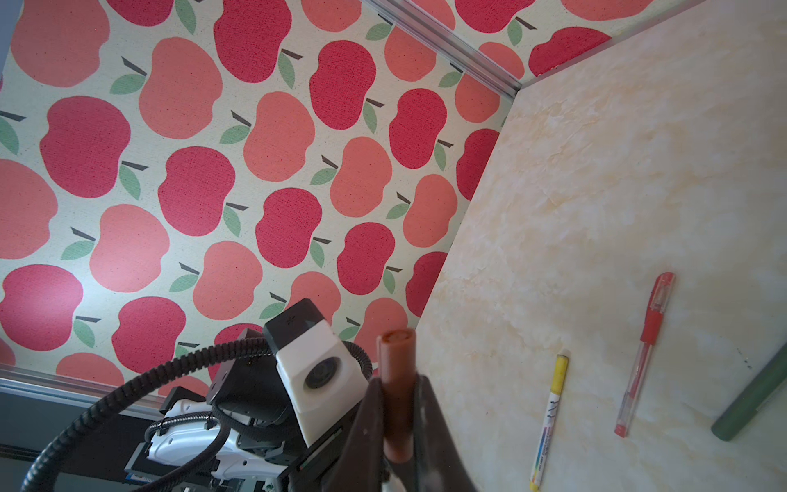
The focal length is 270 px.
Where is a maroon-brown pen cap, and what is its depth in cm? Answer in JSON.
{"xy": [396, 362], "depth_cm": 8.3}
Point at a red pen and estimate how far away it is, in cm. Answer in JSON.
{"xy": [645, 349], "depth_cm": 26.5}
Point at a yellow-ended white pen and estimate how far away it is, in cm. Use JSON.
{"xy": [552, 408], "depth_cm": 31.8}
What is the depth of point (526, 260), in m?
0.450
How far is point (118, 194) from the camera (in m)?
0.569
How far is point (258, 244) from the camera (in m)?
0.653
